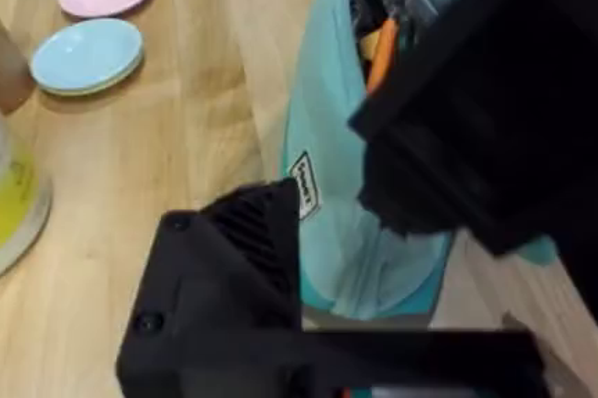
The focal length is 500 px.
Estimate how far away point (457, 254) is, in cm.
26.1
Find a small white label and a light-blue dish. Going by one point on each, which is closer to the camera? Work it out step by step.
Small white label: at (310, 194), depth ≈ 22.9 cm
Light-blue dish: at (88, 56), depth ≈ 36.9 cm
Compare the depths: 22.9 < 36.9
Closer: small white label
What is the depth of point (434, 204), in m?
0.114
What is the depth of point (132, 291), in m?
0.260
